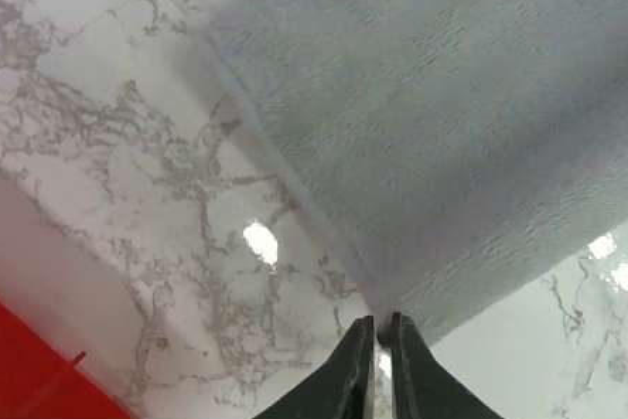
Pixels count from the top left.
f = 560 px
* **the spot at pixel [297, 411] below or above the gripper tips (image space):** below
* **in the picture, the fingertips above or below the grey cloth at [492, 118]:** below
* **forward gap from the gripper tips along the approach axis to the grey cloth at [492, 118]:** 7.7 centimetres
